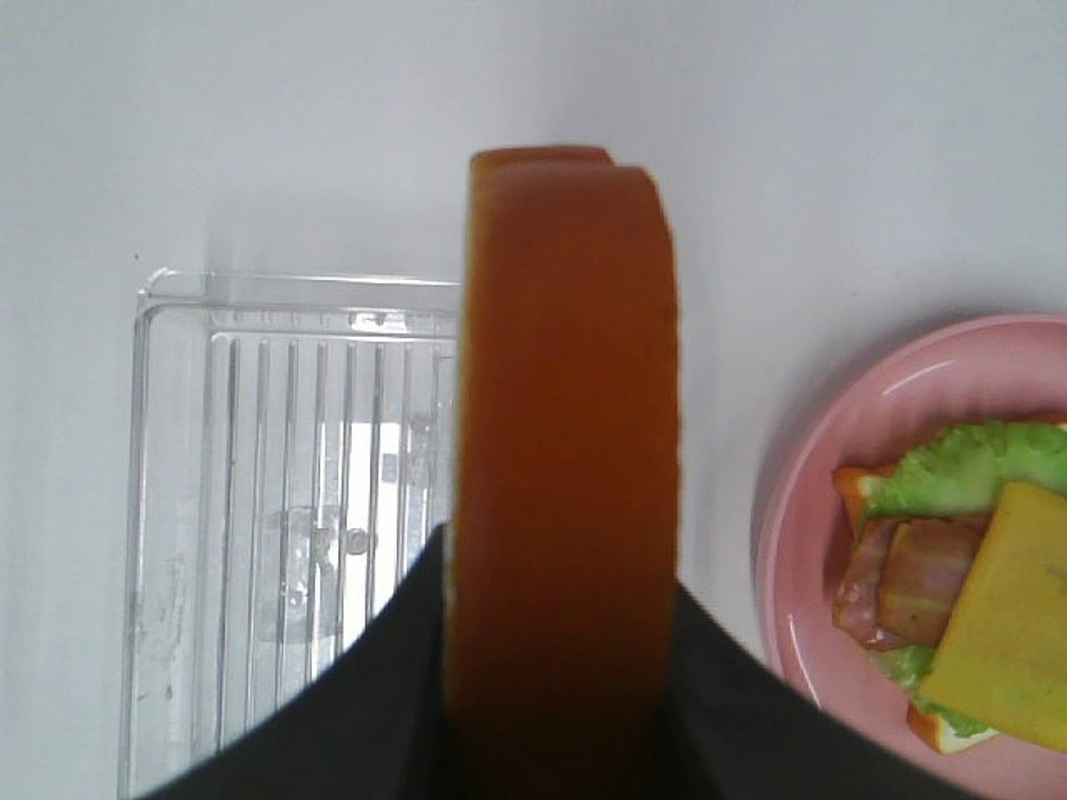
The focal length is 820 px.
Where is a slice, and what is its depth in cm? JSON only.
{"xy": [564, 520], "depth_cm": 6.7}
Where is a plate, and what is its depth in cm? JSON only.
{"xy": [984, 367], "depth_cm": 32.6}
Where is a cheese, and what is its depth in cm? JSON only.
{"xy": [997, 670], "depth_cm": 29.9}
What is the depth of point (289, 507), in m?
0.320
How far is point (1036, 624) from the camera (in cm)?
30.0
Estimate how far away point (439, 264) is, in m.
0.325
